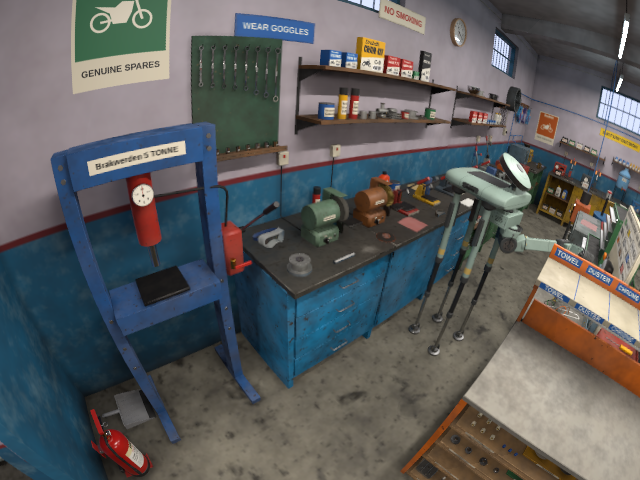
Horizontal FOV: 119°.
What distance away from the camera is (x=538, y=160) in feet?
16.379

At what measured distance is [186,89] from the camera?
1227mm

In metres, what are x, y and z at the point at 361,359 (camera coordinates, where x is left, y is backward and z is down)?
(-0.292, -2.046, 0.842)

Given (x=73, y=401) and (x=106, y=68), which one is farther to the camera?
(x=73, y=401)

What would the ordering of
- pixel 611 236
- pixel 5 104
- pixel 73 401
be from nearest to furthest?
pixel 5 104
pixel 73 401
pixel 611 236

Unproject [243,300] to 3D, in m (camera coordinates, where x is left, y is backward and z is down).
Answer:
(0.490, -1.906, 0.388)

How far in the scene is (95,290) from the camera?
982 mm

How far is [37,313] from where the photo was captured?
1094mm

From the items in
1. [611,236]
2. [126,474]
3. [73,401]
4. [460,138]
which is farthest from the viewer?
[460,138]

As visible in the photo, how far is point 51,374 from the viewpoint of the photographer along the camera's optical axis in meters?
1.070

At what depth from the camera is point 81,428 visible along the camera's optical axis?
1.111m

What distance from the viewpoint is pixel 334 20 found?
152.8cm

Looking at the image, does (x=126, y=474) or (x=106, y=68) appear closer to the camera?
(x=106, y=68)

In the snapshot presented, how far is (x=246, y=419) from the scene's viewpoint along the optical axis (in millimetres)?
1573

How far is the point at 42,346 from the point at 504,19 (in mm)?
5430

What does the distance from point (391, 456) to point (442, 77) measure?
3039 mm

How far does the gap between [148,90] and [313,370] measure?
189.3 cm

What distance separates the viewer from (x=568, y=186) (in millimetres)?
4607

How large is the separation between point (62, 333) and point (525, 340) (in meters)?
2.341

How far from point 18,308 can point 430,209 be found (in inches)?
107.48

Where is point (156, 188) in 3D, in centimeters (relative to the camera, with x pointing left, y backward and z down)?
(80.0, -134.8, -25.2)

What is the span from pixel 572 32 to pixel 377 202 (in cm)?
345.9
